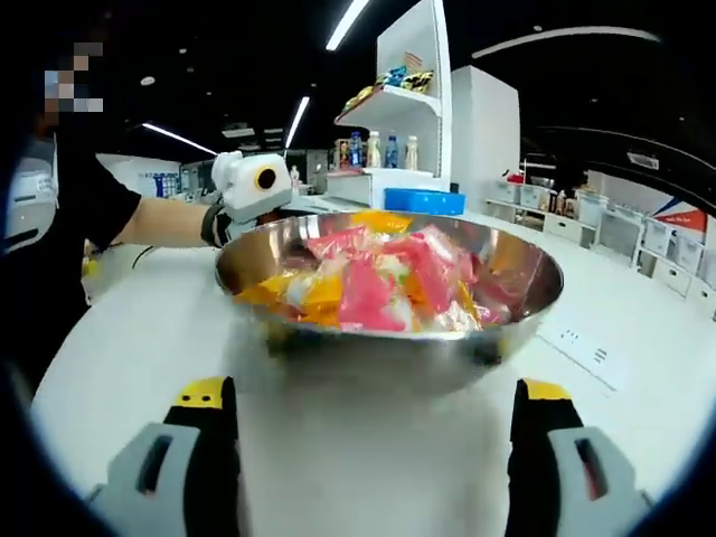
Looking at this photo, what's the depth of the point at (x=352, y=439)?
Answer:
102 millimeters.
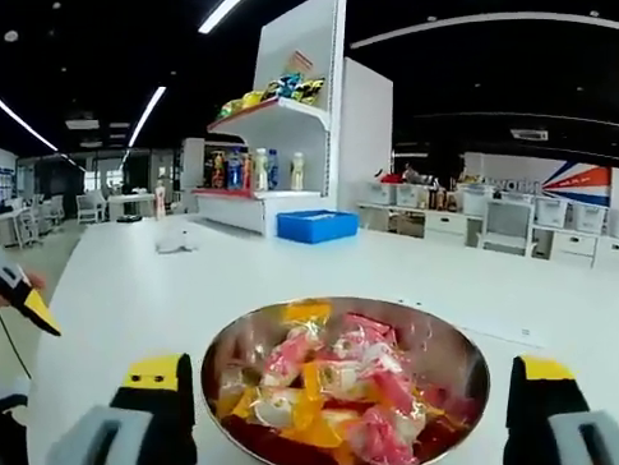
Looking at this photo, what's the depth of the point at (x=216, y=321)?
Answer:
382 millimeters.
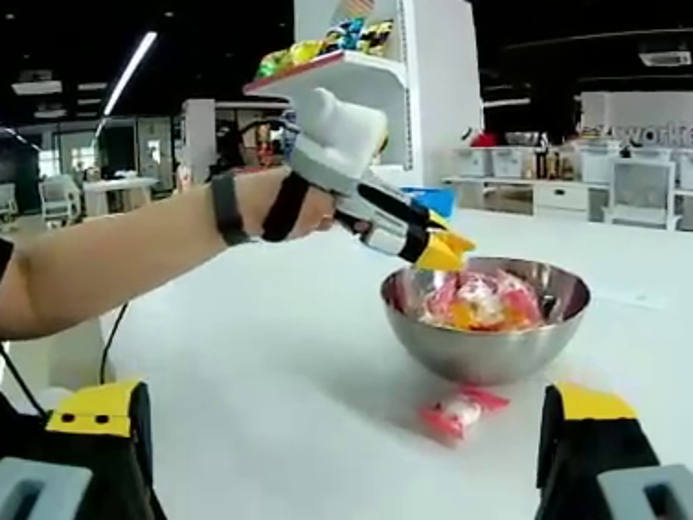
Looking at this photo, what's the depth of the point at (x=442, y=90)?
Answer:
3075 millimeters.
